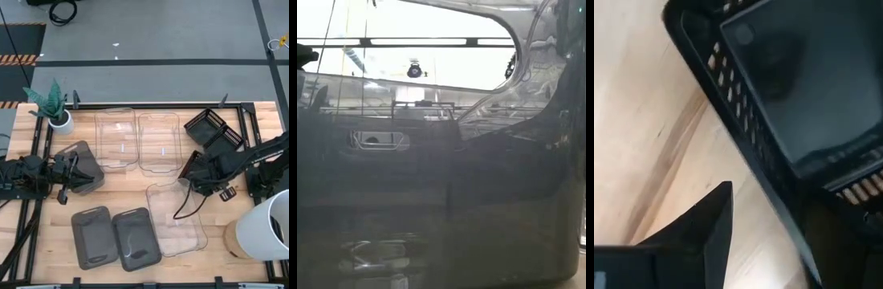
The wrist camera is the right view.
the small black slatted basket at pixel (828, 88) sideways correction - right by 0.038 meters
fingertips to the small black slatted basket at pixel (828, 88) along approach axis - 0.062 meters
